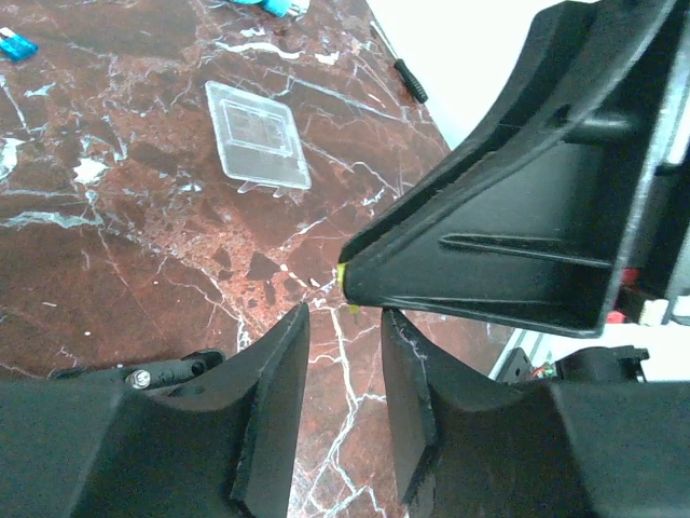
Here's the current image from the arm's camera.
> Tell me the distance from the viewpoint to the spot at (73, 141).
258 millimeters
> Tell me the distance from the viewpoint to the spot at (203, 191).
309 millimeters
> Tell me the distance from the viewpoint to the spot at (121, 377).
214 millimeters
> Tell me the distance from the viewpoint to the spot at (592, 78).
108 millimeters
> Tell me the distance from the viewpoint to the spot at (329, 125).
452 millimeters
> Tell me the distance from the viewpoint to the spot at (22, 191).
228 millimeters
